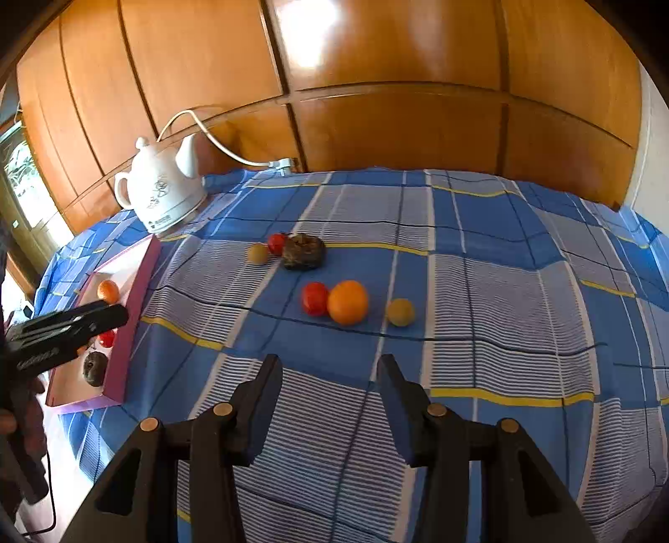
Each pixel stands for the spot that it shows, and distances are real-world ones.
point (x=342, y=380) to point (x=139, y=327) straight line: 25.7 centimeters
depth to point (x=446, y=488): 4.3 centimeters
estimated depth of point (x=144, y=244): 36.7 centimeters
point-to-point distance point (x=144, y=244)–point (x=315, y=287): 35.4 centimeters
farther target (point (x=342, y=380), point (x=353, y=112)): point (x=353, y=112)
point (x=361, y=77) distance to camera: 31.7 centimeters
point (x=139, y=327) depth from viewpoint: 25.7 centimeters
